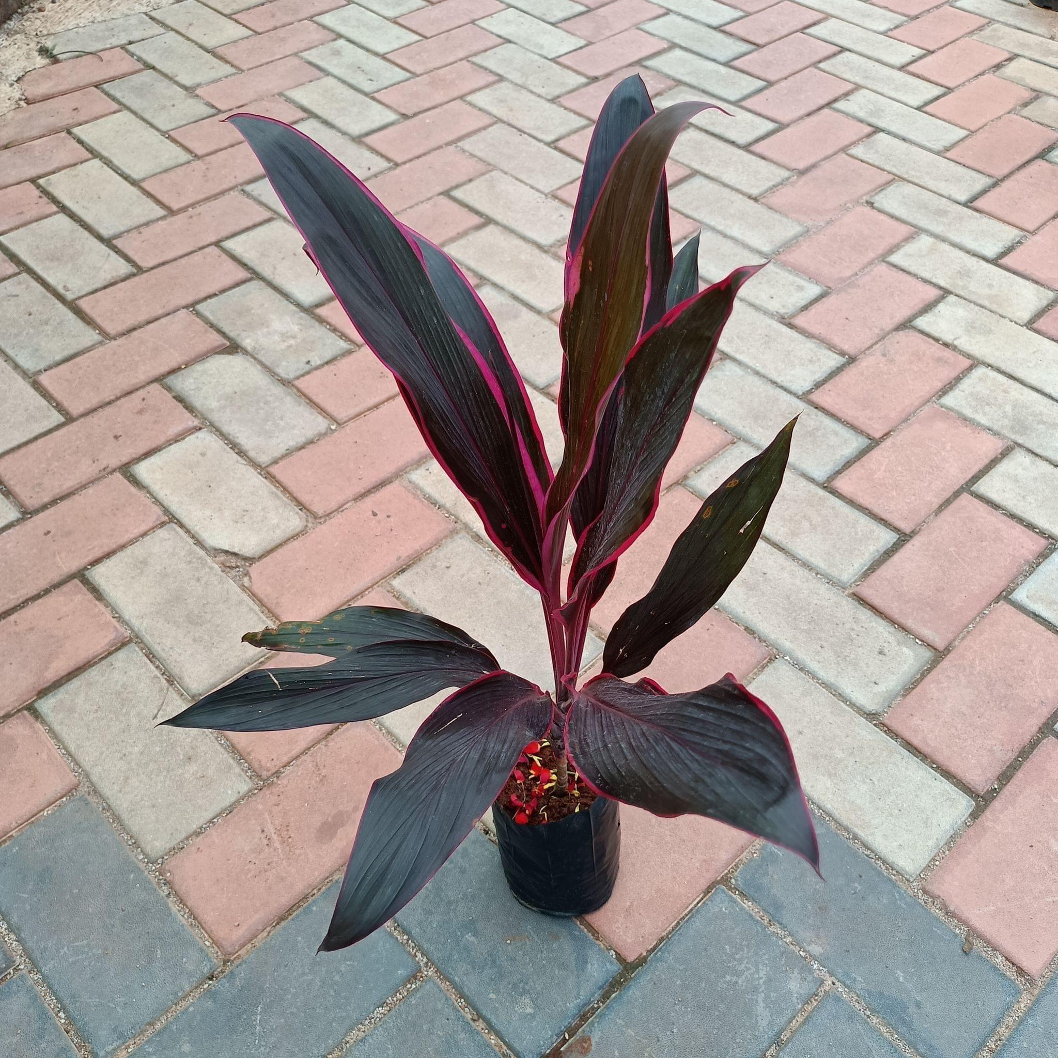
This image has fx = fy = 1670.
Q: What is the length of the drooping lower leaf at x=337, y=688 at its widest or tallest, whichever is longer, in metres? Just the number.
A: 0.198
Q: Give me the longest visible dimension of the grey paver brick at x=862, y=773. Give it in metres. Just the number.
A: 0.194
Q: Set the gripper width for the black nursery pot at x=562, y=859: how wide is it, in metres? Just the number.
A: 0.082
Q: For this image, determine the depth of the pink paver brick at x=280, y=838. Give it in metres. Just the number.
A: 1.275
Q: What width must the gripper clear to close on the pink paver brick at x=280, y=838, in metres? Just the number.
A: 0.083
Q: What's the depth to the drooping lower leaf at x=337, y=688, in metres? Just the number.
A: 1.003
